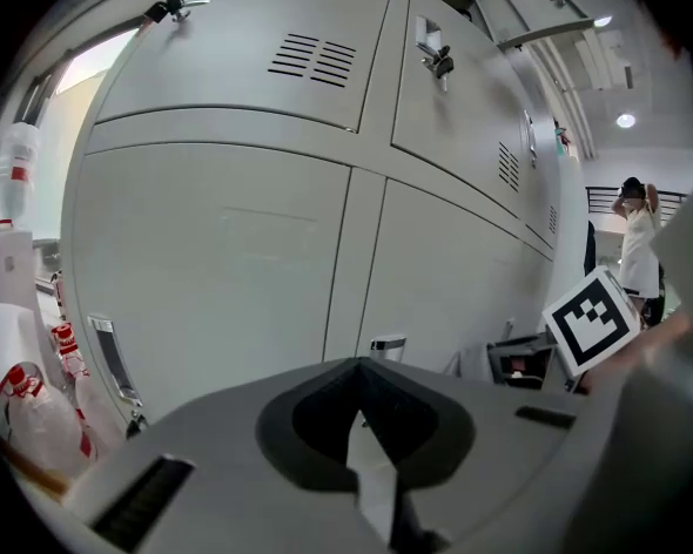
How much distance separates the camera from the spot at <231, 129> in centimeters? Use a full sentence.
Along the camera's viewing axis, the spot at <231, 129> is 9.2 cm out.
depth of the spot at <361, 425>
[centimeters] Use a full sentence.
Looking through the camera, the spot at <361, 425> is about 18.7 cm away.
Guess how far the spot at <287, 204> is from the lens. [centimeters] Use a full sentence.
The distance from the camera to the spot at <287, 204> comes out to 11.6 cm.
